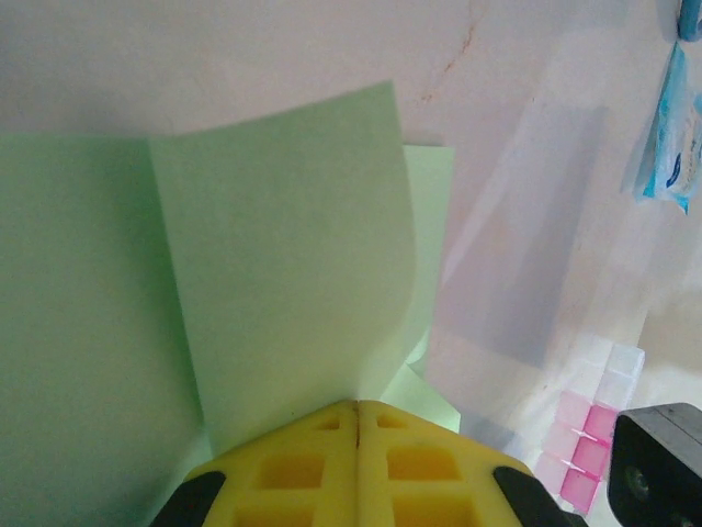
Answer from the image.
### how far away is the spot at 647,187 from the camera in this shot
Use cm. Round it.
28 cm or so.

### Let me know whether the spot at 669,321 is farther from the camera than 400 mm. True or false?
true

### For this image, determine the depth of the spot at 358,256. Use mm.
Looks like 81 mm.

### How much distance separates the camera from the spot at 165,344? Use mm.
Roughly 58 mm.

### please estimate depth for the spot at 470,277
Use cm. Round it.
Somewhere near 12 cm.

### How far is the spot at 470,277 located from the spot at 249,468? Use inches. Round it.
approx 3 in

